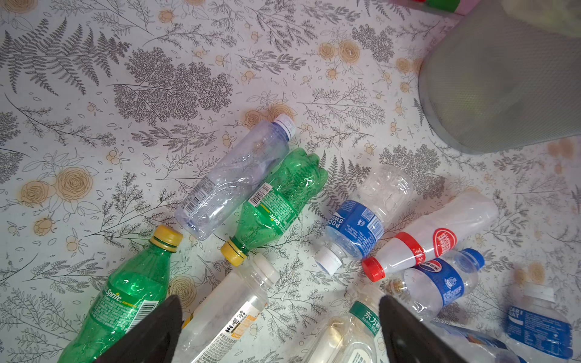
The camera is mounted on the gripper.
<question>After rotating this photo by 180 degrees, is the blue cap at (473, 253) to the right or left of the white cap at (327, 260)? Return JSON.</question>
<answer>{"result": "left"}</answer>
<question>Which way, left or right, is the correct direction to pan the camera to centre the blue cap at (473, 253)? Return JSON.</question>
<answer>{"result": "right"}</answer>
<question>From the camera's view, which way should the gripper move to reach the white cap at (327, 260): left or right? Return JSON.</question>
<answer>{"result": "right"}</answer>
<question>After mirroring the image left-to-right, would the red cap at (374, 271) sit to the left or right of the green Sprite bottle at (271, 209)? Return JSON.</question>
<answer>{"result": "left"}</answer>
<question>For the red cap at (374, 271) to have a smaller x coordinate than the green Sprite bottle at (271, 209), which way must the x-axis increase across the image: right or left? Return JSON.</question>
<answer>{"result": "left"}</answer>
